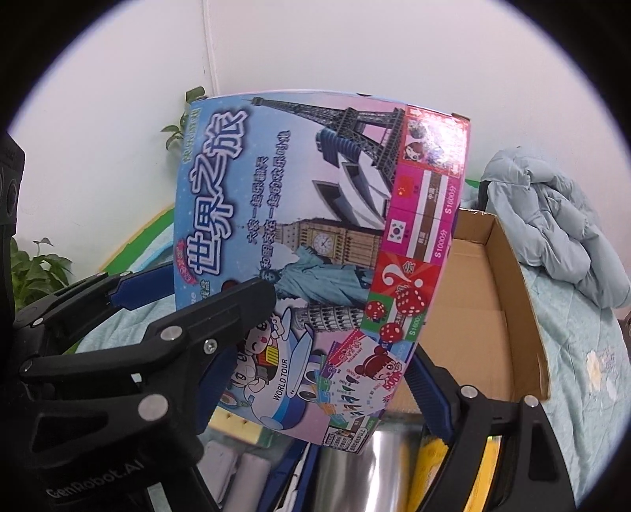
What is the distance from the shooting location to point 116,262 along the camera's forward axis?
1.771ft

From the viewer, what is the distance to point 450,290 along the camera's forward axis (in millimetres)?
354

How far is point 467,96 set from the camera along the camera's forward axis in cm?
56.9

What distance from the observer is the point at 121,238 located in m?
0.626

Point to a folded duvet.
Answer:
(552, 213)

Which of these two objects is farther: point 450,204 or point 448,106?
point 448,106

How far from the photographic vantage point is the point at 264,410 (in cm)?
11.3

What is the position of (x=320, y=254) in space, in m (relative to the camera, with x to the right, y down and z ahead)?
(0.001, -0.006, 0.086)

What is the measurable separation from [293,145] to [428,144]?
0.047 metres

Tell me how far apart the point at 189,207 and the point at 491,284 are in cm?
43.5

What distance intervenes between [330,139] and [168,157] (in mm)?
940

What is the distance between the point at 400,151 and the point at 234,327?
8.0 centimetres

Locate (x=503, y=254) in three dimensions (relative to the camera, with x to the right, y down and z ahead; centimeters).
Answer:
(31.5, -2.9, 32.2)

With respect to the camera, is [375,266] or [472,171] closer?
[375,266]

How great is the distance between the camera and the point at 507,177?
0.398 m

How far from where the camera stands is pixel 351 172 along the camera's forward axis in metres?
0.076

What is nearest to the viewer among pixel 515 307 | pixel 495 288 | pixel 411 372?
pixel 411 372

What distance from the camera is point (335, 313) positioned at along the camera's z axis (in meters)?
0.090

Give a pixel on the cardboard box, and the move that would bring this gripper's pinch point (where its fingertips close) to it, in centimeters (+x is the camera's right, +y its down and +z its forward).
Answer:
(509, 252), offset (30.9, -6.7, 17.4)
